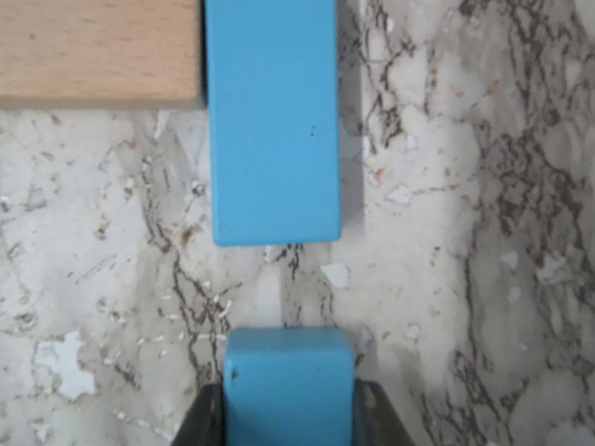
With respect to the gripper tips, the lateral displacement of the tan block at (x=23, y=27) is fifty-three millimetres left.
Only counting the approach direction, the tan block at (x=23, y=27) is forward of the fingertip plane by twenty-three millimetres.
Getting the TCP in line with the light-blue block at (x=287, y=384) takes one millimetre right and twelve millimetres up.
The gap between the jaw tips and the blue block at (x=271, y=2) is about eighty-seven millimetres.
